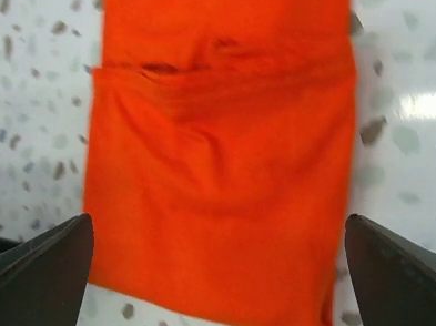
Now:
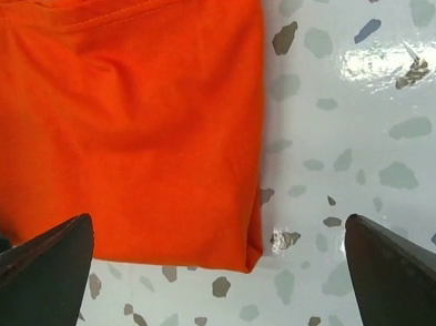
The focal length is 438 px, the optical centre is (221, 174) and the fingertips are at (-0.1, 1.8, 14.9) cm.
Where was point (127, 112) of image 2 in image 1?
[215, 182]
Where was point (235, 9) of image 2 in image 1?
[329, 104]
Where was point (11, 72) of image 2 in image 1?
[109, 128]
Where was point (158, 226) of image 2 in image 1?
[234, 291]
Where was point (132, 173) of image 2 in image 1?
[214, 238]
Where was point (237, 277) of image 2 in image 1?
out of view
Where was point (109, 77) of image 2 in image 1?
[201, 147]
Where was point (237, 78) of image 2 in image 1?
[326, 165]
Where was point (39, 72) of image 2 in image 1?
[135, 133]
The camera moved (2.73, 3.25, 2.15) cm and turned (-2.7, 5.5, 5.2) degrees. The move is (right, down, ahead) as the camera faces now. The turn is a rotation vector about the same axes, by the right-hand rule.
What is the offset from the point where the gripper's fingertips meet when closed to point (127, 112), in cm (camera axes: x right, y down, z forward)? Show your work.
In image 1: (215, 182)
Lens distortion: small
Without the rotation = (215, 182) rotated by (2.7, -5.5, -5.2) degrees = (173, 164)
Shift in y = 164 - 112 = 52 px
Pixels from centre = 164 - 174 = -10 px
Depth = (focal length × move down - pixels from centre × move ahead) / shift = (438 × 3.25 - (-10) × 2.15) / 52 = (1423.5 - (-21.5)) / 52 = 1445 / 52 = 27.8 cm
Right of the camera = (x - centre x) × depth / focal length = (127 - 221) × 27.8 / 438 = -6.0 cm
Down from the camera = (y - centre y) × depth / focal length = (112 - 174) × 27.8 / 438 = -3.9 cm
Offset = (right, down, depth) - fingertips = (-6.0, -3.9, 27.8) - (-0.1, 1.8, 14.9) = (-5.9, -5.7, 12.9) cm
Between the fingers? no
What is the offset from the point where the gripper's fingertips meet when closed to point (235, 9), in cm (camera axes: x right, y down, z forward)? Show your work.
In image 1: (329, 104)
Lens distortion: small
Without the rotation = (329, 104) rotated by (2.7, -5.5, -5.2) degrees = (279, 77)
Shift in y = 77 - 9 = 68 px
Pixels from centre = 77 - 174 = -97 px
Depth = (focal length × move down - pixels from centre × move ahead) / shift = (438 × 3.25 - (-97) × 2.15) / 68 = (1423.5 - (-208.55)) / 68 = 1632.05 / 68 = 24.0 cm
Right of the camera = (x - centre x) × depth / focal length = (235 - 221) × 24.0 / 438 = 0.8 cm
Down from the camera = (y - centre y) × depth / focal length = (9 - 174) × 24.0 / 438 = -9.0 cm
Offset = (right, down, depth) - fingertips = (0.8, -9.0, 24.0) - (-0.1, 1.8, 14.9) = (0.9, -10.8, 9.1) cm
Between the fingers? no
